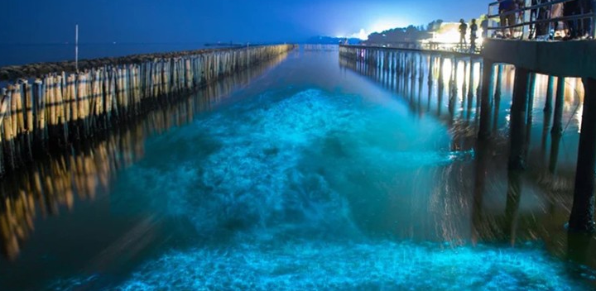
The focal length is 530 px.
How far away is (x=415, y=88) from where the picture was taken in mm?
26994

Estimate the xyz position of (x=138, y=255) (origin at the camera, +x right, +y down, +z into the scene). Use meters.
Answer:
(-2.01, 1.38, 6.65)

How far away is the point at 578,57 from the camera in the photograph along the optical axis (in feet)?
21.6

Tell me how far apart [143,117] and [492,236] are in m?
13.4

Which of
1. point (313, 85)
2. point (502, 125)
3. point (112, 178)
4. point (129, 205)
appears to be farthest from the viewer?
point (313, 85)

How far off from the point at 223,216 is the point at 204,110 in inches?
505

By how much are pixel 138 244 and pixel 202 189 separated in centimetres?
277

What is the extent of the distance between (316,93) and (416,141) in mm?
13948

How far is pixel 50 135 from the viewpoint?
12.1 m

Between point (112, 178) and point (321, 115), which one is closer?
point (112, 178)

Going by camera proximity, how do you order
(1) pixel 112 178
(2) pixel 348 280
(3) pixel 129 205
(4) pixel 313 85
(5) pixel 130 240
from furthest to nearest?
(4) pixel 313 85, (1) pixel 112 178, (3) pixel 129 205, (5) pixel 130 240, (2) pixel 348 280

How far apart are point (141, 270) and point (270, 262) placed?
1.52m

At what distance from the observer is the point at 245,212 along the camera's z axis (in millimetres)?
8443

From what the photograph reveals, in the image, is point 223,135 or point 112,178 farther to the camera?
point 223,135

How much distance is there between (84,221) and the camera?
8.02 m

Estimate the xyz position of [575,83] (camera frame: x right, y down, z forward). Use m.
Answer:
(11.63, -2.58, 21.99)

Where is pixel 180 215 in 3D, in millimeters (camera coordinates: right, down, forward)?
(-1848, 1096, 8262)

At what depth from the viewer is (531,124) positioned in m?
14.4

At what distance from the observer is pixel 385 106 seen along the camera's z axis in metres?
21.4

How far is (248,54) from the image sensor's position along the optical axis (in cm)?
5006

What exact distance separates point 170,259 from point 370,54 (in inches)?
1810

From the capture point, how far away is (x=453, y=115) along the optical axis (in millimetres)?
17624

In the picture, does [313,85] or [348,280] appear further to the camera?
[313,85]
